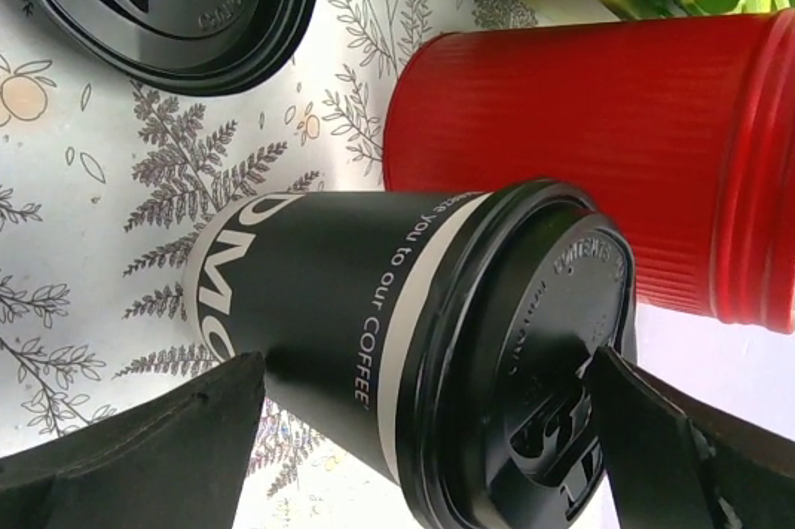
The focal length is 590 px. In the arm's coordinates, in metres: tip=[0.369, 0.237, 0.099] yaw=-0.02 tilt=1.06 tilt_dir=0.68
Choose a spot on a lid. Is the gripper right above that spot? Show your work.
Lid: pixel (195, 9)
Where the gripper would land: (426, 365)
Gap right in the picture ≈ -0.007 m
Gap up in the picture ≈ 0.091 m
Picture right, in the arm's axes = (cos(yaw), sin(yaw)) = (cos(-0.02), sin(-0.02)) = (1.000, -0.020)
Picture up, in the arm's axes = (-sin(yaw), cos(yaw)) = (0.020, 1.000)
Move = gap right × picture right + gap up × picture up = -0.007 × (1.000, -0.020) + 0.091 × (0.020, 1.000) = (-0.005, 0.091) m
Goal = tip + move = (0.369, 0.237) + (-0.005, 0.091) = (0.364, 0.328) m
Distance to move = √((-0.005)² + 0.091²) = 0.091 m
Lined up (within 0.02 m)? 0.091 ≥ 0.02, so no
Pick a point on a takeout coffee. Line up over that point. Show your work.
Takeout coffee: pixel (428, 327)
Where the gripper would land: (426, 365)
Gap right in the picture ≈ -0.026 m
Gap up in the picture ≈ 0.022 m
Picture right, in the arm's axes = (cos(yaw), sin(yaw)) = (cos(-0.02), sin(-0.02)) = (1.000, -0.020)
Picture up, in the arm's axes = (-sin(yaw), cos(yaw)) = (0.020, 1.000)
Move = gap right × picture right + gap up × picture up = -0.026 × (1.000, -0.020) + 0.022 × (0.020, 1.000) = (-0.026, 0.023) m
Goal = tip + move = (0.369, 0.237) + (-0.026, 0.023) = (0.343, 0.260) m
Distance to move = √((-0.026)² + 0.023²) = 0.035 m
Lined up before the move (within 0.02 m)? 0.035 ≥ 0.02, so no
